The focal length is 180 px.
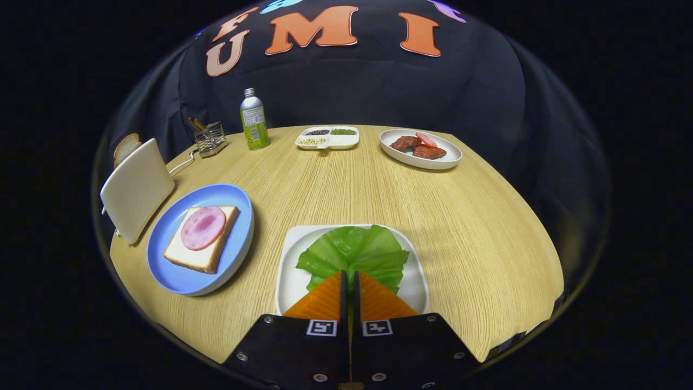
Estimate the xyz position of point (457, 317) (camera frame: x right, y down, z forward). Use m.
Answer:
(0.105, 0.130, 0.114)

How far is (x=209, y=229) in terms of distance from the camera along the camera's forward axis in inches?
6.61

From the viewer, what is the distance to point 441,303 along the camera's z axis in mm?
131

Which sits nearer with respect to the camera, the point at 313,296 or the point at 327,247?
the point at 313,296

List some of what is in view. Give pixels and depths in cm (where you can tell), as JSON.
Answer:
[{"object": "cream toaster", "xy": [136, 189]}, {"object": "wooden table", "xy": [476, 216], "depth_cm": 22.6}, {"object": "divided dish", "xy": [327, 138], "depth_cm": 41.5}, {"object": "blue plate", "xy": [168, 265]}, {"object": "wire holder", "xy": [210, 138]}, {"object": "leafy greens", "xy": [352, 252], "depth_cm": 15.8}]

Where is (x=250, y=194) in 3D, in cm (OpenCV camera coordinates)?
(-16.6, -1.6, 26.1)

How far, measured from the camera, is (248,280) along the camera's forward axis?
0.485 ft

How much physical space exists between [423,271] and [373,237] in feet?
0.231

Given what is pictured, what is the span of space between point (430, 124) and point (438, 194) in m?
0.500

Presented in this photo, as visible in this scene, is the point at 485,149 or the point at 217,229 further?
the point at 485,149

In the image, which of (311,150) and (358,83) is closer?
(311,150)

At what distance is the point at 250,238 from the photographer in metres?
0.168

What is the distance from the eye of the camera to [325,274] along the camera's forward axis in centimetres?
14.4

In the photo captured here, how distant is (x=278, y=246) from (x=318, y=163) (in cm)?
21.5

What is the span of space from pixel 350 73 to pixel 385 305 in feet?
2.348

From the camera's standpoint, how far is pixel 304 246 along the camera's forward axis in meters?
0.187

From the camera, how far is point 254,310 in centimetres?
12.2

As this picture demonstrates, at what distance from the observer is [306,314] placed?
7.7cm
